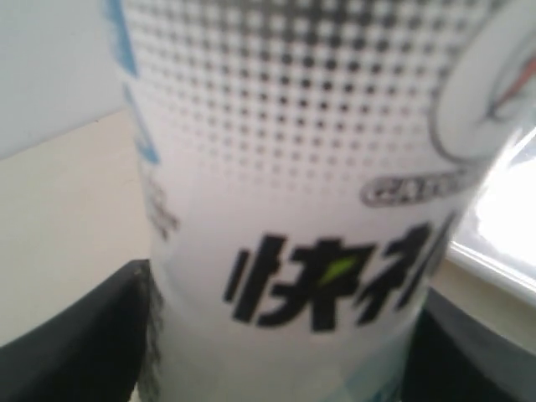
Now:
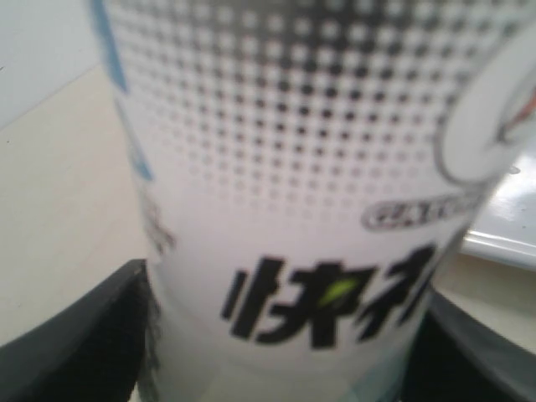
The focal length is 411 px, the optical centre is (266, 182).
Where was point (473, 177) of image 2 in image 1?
moved
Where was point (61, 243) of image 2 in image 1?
hidden
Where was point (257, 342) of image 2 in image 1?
moved
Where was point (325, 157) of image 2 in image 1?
moved
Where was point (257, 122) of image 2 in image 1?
moved
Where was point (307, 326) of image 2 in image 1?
moved
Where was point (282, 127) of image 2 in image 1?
moved
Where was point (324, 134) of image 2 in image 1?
moved
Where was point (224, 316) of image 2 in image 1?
moved
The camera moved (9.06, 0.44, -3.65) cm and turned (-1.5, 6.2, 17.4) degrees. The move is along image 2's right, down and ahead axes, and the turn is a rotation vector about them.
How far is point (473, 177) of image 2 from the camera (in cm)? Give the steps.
In image 1: it moved, so can't triangulate
Depth by eye ≈ 5.3 cm
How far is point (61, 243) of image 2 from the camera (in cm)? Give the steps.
In image 1: hidden, so can't triangulate
Depth by eye ≈ 22.3 cm
